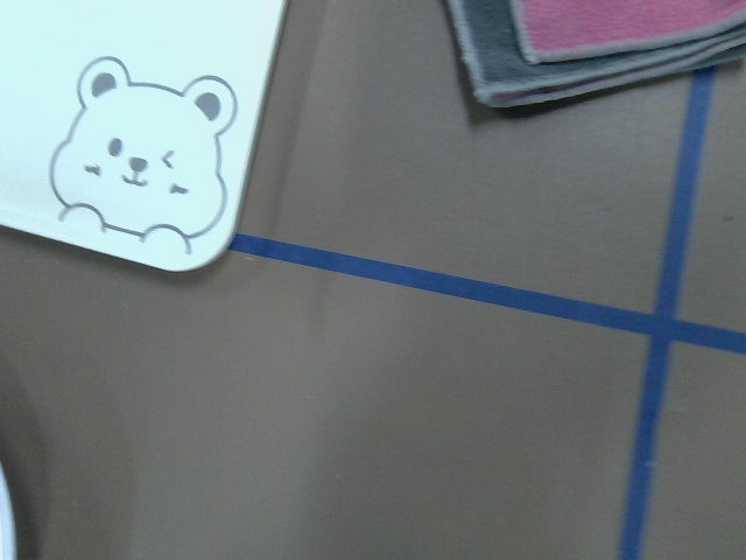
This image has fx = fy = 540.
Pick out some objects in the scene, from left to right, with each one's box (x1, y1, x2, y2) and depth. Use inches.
- white bear cutting board: [0, 0, 284, 271]; 12.1 in
- gray and pink cloth: [449, 0, 746, 107]; 10.6 in

